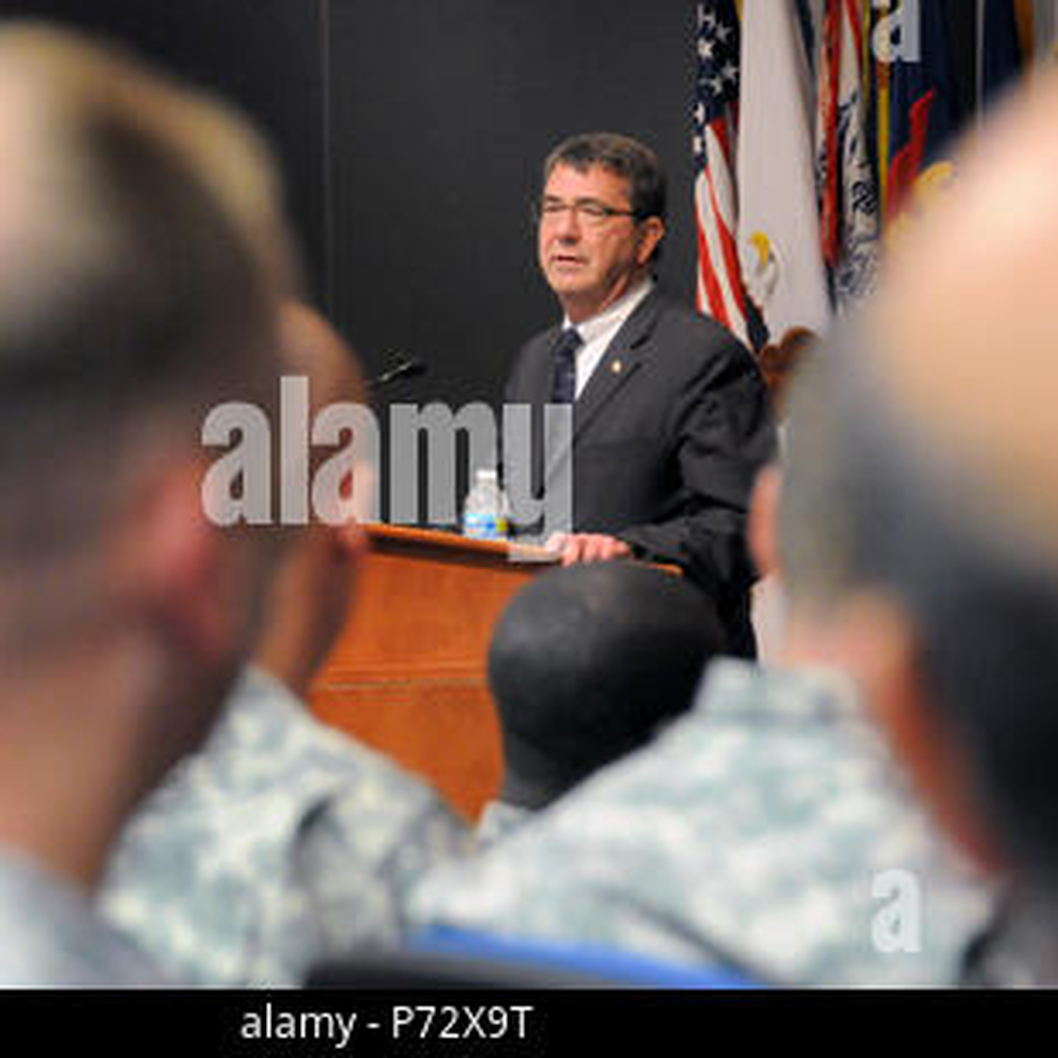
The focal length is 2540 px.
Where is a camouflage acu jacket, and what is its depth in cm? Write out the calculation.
Position in the image: (741, 847)
Endpoints: (419, 895), (946, 854)
Size in pixels = sqrt((946 - 419)**2 + (895 - 854)**2) = 529 px
Actual size ~ 40.0 cm
Distance from the camera = focal length * actual size / size in pixels = 2540 * 40.0 / 529 = 192.1 cm
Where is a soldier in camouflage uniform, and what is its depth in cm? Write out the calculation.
Position in the image: (282, 789)
Endpoints: (248, 980), (344, 344)
Size in pixels = sqrt((344 - 248)**2 + (980 - 344)**2) = 643 px
Actual size ~ 56.0 cm
Distance from the camera = focal length * actual size / size in pixels = 2540 * 56.0 / 643 = 221.2 cm
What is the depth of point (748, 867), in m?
1.900
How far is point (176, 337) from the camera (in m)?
1.462
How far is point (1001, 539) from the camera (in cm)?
130.5
